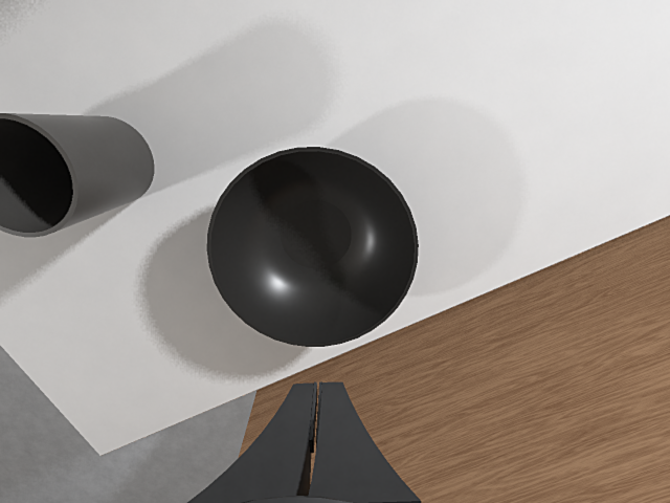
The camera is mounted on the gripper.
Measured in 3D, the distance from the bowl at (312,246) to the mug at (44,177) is 0.22 m.
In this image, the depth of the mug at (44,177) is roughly 0.29 m.
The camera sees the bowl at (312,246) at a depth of 0.35 m.
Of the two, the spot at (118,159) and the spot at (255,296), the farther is the spot at (255,296).
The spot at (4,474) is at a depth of 1.68 m.
